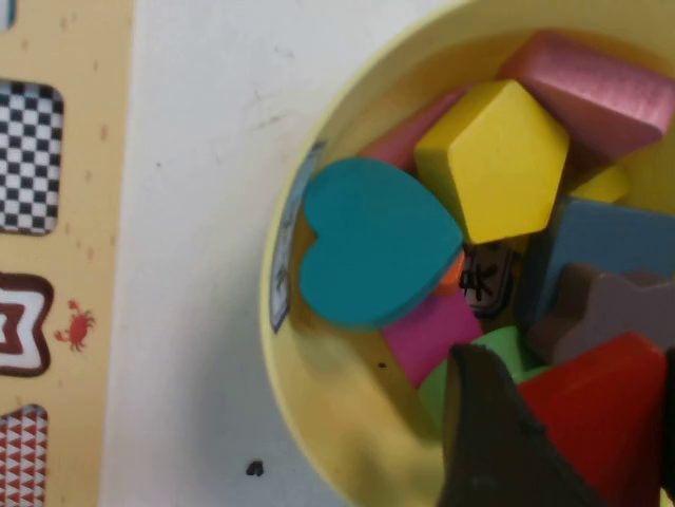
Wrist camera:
Q1. Tell me how far into the scene the spot at pixel (581, 224) sits, measured from the camera. In meters, please. Just the number.
A1. 0.144

Q2. How far from the camera would you say the spot at pixel (495, 79) is? In meters, please. Just the number.
A2. 0.143

Q3. If you stretched a string from the spot at pixel (498, 79) straight to the spot at pixel (581, 224), how long would it be? In meters, please. Just the number.
A3. 0.037

Q4. Which one is closer up, the spot at pixel (498, 79) or the red triangle @ (597, 397)?
A4. red triangle @ (597, 397)

Q5. What depth does the camera see the spot at pixel (155, 230) at? In meters, please. Just the number.
A5. 0.156

Q6. Guess how far the spot at pixel (41, 29) is from the lens. In meters, please. Just the number.
A6. 0.141

